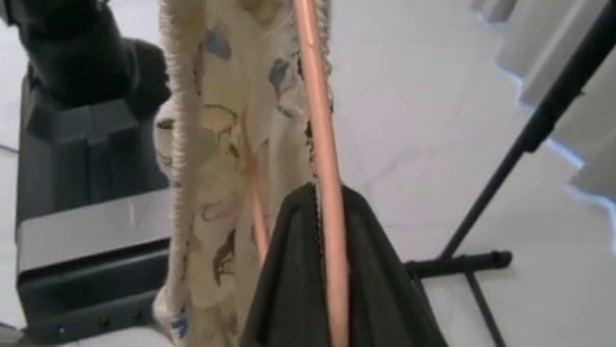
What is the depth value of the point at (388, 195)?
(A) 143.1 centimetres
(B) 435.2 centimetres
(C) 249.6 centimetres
A

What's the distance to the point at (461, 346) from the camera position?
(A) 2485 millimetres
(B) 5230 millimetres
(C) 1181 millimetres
C

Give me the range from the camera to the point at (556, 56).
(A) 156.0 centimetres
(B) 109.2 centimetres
A

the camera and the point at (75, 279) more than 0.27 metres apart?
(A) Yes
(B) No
A

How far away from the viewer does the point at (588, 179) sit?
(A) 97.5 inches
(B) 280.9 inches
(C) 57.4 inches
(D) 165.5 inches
C

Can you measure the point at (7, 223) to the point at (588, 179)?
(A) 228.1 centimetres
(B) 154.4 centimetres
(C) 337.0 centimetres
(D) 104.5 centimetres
B

